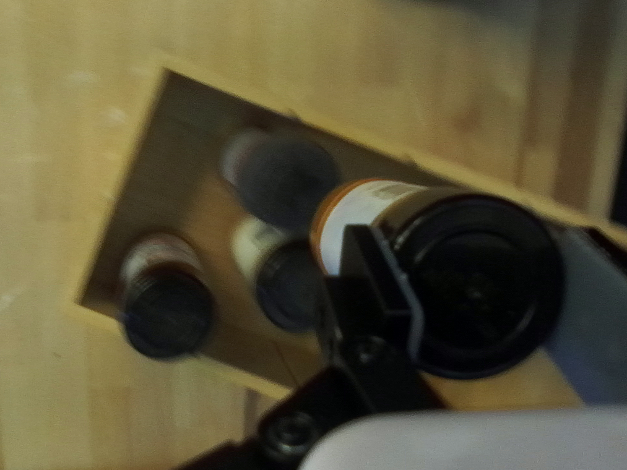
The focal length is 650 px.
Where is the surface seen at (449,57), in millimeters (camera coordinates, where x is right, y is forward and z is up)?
(82, 424, 109)

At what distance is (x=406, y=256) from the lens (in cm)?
15.5

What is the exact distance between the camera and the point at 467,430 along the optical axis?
0.306ft

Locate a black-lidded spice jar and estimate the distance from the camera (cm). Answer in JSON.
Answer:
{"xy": [479, 281], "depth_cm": 15.7}

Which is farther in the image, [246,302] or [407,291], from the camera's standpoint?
[246,302]

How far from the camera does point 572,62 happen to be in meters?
0.447

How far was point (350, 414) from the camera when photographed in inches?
4.59

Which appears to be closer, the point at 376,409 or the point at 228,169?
the point at 376,409

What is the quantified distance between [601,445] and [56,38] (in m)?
0.353

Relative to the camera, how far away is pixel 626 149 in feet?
2.254

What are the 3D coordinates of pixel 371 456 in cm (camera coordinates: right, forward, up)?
(0.8, 8.8, -3.0)

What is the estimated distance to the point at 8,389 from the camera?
0.389 m

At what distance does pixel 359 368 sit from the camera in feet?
0.396

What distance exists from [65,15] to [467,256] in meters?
0.296

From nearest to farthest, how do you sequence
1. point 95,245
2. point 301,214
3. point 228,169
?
point 301,214, point 95,245, point 228,169

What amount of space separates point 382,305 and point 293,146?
15.8 cm

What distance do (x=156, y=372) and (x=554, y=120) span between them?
30.7 cm

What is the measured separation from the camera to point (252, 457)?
0.109 metres
